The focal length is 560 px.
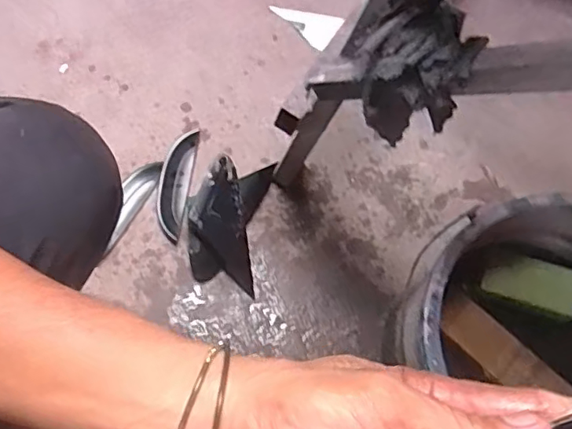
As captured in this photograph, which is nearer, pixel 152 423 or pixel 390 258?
pixel 152 423

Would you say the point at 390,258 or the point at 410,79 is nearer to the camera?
the point at 410,79

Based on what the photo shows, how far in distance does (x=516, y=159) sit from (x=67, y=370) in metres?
0.775

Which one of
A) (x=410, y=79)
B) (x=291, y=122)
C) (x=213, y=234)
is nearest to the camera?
(x=410, y=79)

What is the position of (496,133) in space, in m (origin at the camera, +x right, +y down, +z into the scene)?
(0.298, -0.120, 0.891)

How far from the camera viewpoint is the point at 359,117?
2.755ft

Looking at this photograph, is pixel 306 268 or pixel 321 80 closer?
pixel 321 80

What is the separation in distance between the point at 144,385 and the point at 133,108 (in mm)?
613

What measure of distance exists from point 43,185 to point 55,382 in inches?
4.53

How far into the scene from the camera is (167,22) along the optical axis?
850 millimetres

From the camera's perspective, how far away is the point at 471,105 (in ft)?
2.944

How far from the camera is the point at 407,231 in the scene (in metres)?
0.802

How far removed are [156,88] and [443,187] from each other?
16.87 inches

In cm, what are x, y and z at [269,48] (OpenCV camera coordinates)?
(-2.9, -25.3, 85.7)

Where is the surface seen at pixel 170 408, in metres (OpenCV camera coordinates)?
(-0.052, 0.086, 0.249)

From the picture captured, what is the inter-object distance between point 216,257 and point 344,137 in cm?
25.7

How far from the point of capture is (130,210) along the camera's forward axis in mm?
733

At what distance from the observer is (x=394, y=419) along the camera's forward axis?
0.240 meters

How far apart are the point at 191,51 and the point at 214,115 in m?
0.115

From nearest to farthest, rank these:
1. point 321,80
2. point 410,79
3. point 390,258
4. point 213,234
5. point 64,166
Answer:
point 64,166 < point 410,79 < point 321,80 < point 213,234 < point 390,258

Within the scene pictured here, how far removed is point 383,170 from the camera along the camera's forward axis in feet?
2.699

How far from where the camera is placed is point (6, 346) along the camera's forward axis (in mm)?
240

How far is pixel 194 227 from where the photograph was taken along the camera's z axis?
0.699 metres
